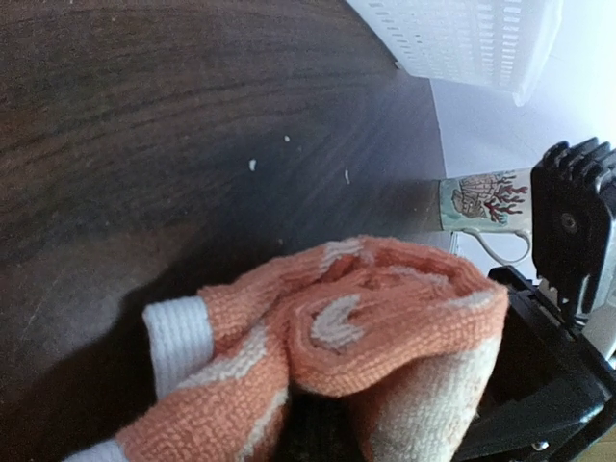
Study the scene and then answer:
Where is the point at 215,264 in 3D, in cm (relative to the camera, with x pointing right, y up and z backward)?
(-2.5, -0.6, -7.9)

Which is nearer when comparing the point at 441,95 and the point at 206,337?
the point at 206,337

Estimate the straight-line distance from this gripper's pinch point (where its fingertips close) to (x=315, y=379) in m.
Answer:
0.038

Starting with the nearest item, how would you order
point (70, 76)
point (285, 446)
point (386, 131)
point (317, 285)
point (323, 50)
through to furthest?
1. point (70, 76)
2. point (285, 446)
3. point (317, 285)
4. point (323, 50)
5. point (386, 131)

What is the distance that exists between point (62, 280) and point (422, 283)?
8.0 cm

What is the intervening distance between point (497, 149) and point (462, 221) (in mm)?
201

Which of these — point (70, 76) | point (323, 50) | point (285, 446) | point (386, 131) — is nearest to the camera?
point (70, 76)

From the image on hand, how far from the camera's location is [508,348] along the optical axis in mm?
128

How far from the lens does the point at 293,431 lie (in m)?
0.068

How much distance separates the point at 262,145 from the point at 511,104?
1.730 ft

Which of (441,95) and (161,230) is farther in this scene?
(441,95)

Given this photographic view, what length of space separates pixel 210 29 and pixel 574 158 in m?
0.113

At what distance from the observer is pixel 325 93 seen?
0.435 ft

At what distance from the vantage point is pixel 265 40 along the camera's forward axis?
95mm

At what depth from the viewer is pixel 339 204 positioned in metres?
0.141

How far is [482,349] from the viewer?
6.3 cm

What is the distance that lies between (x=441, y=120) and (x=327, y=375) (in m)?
0.544

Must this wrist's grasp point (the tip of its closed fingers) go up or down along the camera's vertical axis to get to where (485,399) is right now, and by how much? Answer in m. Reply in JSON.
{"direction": "down", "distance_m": 0.029}

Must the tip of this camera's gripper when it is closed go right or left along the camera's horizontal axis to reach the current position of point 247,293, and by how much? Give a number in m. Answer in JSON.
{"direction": "left", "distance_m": 0.017}

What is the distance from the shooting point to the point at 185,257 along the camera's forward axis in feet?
0.231

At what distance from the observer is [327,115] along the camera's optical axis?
0.437 ft

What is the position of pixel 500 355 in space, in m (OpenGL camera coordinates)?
(0.090, -0.056, -0.133)

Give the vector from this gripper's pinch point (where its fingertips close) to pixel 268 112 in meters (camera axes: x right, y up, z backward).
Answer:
(-0.016, 0.094, -0.004)

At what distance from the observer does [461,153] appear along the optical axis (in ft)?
1.703

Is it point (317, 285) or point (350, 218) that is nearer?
point (317, 285)

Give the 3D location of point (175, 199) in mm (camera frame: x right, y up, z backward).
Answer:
(-32, 9, -68)

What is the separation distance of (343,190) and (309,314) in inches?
3.22
